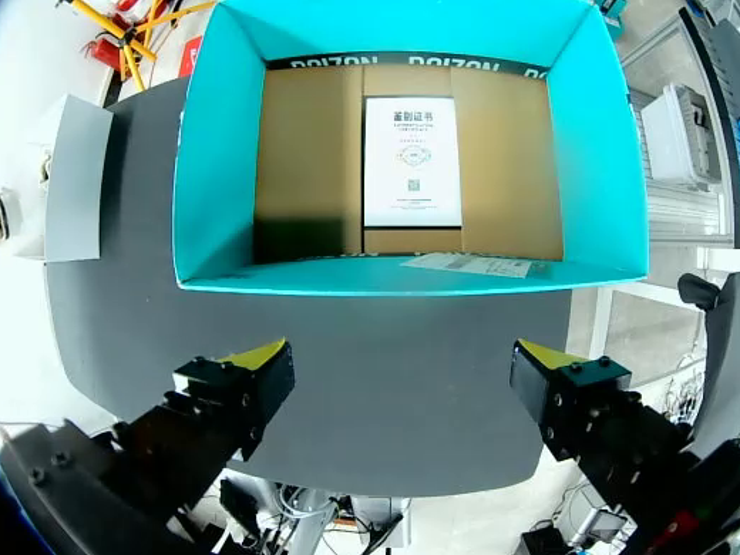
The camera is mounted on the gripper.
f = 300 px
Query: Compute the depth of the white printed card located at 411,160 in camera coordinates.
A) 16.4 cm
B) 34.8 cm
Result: B)
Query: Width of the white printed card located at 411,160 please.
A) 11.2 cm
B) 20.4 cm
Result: A)
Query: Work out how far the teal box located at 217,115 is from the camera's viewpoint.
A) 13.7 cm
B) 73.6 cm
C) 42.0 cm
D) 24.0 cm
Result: D)
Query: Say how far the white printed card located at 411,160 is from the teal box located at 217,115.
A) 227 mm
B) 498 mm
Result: A)
